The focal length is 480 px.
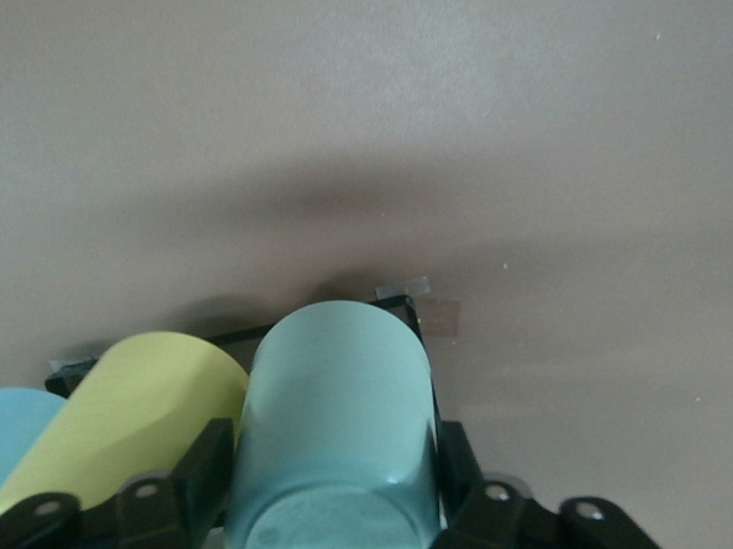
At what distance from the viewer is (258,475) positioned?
0.128 meters

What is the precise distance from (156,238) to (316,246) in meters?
0.091

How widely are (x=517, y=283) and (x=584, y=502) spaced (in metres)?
0.178

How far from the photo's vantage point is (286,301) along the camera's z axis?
0.915 feet

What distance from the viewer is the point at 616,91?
24.0cm

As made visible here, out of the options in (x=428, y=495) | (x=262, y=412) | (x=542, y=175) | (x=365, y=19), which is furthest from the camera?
(x=542, y=175)

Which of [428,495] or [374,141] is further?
[374,141]

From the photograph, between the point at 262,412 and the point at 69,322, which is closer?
the point at 262,412

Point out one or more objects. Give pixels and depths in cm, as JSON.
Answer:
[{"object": "sage green cup", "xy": [332, 402], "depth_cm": 14.6}, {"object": "yellow cup", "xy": [147, 402], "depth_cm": 16.8}]

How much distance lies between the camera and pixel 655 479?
310mm

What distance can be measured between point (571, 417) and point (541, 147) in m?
0.168

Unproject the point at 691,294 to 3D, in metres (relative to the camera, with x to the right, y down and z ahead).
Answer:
(0.187, 0.011, 0.272)

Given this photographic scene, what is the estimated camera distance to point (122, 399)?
169mm

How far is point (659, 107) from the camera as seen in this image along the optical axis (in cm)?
24.1

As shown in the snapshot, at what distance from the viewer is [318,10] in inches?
9.13

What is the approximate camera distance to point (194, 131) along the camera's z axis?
0.251m

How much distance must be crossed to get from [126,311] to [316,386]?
0.594ft

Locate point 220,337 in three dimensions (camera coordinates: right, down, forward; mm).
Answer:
(-87, 38, 286)
